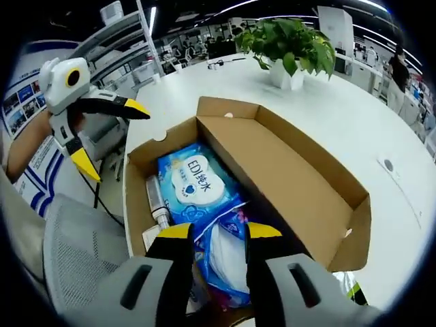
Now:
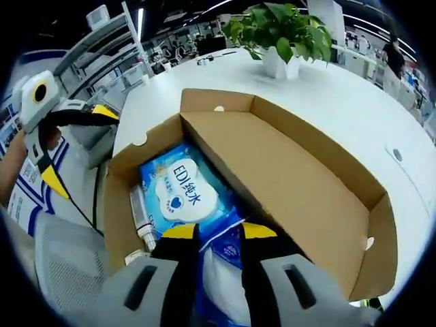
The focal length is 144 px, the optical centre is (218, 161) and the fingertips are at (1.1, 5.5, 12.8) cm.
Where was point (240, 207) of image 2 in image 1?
[243, 194]
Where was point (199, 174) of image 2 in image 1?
[210, 168]
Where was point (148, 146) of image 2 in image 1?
[166, 142]
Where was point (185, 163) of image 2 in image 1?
[198, 158]
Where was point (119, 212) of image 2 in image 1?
[137, 197]
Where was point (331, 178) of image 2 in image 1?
[320, 180]
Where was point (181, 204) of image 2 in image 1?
[194, 191]
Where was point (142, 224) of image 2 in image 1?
[157, 207]
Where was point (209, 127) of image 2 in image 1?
[221, 130]
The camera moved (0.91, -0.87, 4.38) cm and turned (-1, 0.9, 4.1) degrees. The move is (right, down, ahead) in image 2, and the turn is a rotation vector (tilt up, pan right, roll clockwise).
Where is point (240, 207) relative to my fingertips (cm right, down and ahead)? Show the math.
Same point in image 1: (243, 194)
Lens distortion: too large to triangulate
Estimated depth ~ 13.4 cm
Right of the camera ~ 2.2 cm
Down from the camera ~ 4.6 cm
From the fingertips = (right, down, depth) - fingertips = (2.2, 4.6, 13.4) - (1.1, 5.5, 12.8) = (1.1, -0.9, 0.6) cm
If I closed now, would that point be between the fingertips? maybe
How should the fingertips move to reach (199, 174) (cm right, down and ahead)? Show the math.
Same point in image 1: (210, 168)
Lens distortion: small
With the camera's turn undone = (210, 168) rotated by (1, -0.9, -4.1) degrees = (208, 166)
Shift in x = 208 - 199 = 9 px, too small to triangulate
Estimated depth ~ 19.4 cm
Right of the camera = (x - centre x) * depth / focal length = (199 - 218) * 19.4 / 144 = -2.6 cm
Down from the camera = (y - centre y) * depth / focal length = (174 - 161) * 19.4 / 144 = 1.8 cm
From the fingertips = (right, down, depth) - fingertips = (-2.6, 1.8, 19.4) - (1.1, 5.5, 12.8) = (-3.7, -3.7, 6.6) cm
If I closed now, would that point be between the fingertips? no
